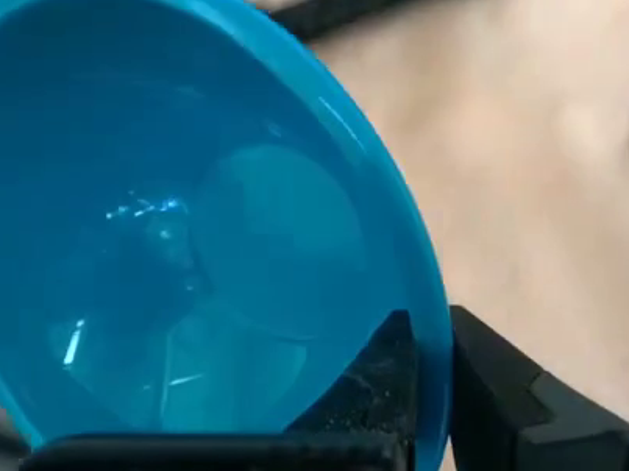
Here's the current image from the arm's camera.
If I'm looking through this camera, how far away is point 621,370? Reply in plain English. Approximately 29.2 centimetres.
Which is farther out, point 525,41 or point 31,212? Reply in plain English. Point 525,41 lies farther out.
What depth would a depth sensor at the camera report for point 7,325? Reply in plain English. It's about 15.4 centimetres away.
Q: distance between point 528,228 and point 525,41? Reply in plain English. roughly 19.7 centimetres
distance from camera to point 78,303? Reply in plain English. The camera is 16.2 centimetres from point 78,303.
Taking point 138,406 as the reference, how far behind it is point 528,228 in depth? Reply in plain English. Something like 20.2 centimetres.
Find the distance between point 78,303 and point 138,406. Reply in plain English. Estimated: 3.6 centimetres.
